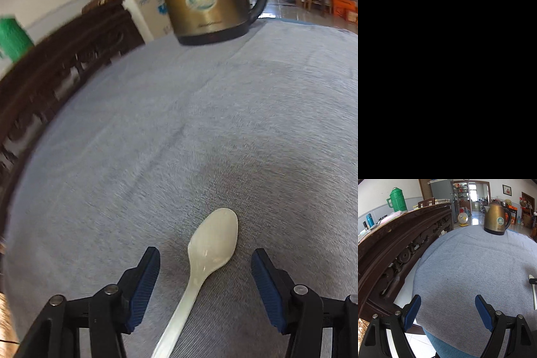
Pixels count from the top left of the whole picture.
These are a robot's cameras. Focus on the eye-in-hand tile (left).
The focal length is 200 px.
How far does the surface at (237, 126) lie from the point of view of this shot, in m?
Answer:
0.175 metres
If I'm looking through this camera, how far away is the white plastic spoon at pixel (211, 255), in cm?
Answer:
11.7 centimetres
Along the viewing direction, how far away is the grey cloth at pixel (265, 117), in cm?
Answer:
17.0 centimetres
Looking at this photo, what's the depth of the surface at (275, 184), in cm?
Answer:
13.4 centimetres
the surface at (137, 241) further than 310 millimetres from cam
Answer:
no
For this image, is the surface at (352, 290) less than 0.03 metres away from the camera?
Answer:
no
